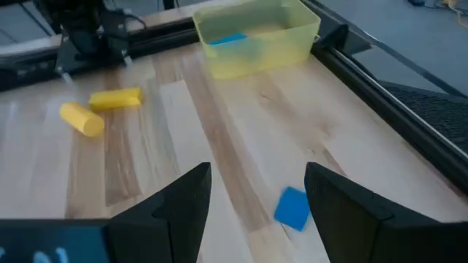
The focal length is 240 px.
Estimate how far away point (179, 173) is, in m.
0.273
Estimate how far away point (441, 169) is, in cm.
25.4
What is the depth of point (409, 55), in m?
1.870
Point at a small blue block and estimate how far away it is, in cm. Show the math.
Location: (293, 209)
Opposite edges: (287, 224), (301, 190)
Size in the image = sqrt((301 - 287)^2 + (224 - 190)^2) = 37 px
True size: about 3.6 cm
Depth = focal length * true size / size in the image = 240 * 3.6 / 37 = 23.4 cm
